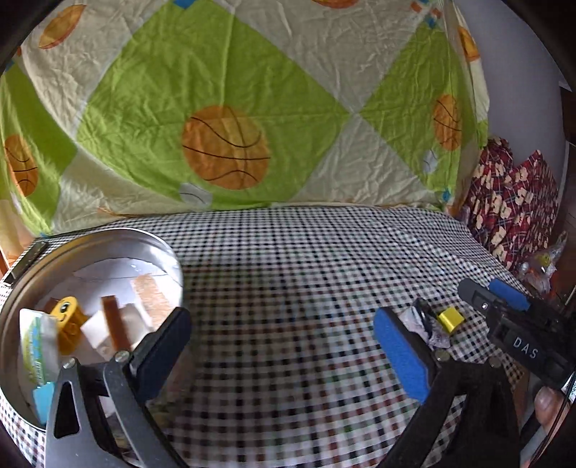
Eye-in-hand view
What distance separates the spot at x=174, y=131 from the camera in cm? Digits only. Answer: 30.3
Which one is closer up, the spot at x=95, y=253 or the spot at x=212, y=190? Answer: spot at x=95, y=253
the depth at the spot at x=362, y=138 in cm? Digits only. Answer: 38.8
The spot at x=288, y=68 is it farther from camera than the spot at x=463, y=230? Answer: no
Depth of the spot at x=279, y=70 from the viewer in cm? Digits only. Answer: 28.5
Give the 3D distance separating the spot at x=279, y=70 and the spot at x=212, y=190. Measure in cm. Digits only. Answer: 25.3
